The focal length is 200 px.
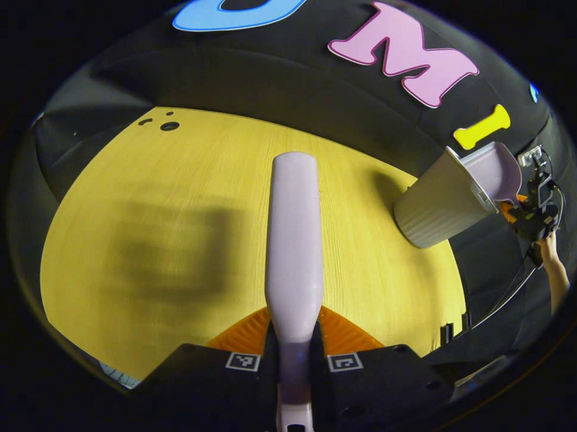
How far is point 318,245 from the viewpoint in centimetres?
11.4

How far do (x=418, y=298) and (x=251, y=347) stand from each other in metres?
0.443

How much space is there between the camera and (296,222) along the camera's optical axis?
117 millimetres

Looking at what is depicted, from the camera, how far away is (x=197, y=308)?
8.55 inches

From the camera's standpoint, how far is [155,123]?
39.5 centimetres

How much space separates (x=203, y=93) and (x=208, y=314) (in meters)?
0.612

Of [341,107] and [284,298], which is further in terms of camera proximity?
[341,107]

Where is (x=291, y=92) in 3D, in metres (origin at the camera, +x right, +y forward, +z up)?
(0.005, 0.424, 0.386)

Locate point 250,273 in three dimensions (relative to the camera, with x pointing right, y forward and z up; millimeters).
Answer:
(-57, 275, -99)

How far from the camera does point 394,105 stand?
0.411 meters

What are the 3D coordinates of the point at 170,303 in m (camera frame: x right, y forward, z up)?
(-0.166, 0.206, -0.138)

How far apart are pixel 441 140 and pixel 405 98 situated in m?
0.254

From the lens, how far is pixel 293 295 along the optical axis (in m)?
0.099

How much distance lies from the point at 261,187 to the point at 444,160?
1.377 feet

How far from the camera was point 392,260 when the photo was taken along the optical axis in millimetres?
381

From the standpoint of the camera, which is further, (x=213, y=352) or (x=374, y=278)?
(x=374, y=278)

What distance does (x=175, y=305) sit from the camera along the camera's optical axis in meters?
0.207

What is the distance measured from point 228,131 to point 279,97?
0.593 feet

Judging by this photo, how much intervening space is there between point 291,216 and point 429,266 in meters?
0.518

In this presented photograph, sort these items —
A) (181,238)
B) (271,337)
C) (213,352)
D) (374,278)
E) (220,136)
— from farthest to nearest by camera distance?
(220,136), (374,278), (181,238), (271,337), (213,352)

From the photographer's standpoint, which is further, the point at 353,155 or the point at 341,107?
the point at 353,155

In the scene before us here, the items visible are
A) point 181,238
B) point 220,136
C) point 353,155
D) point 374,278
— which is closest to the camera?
point 181,238

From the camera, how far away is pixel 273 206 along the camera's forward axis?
12.5cm
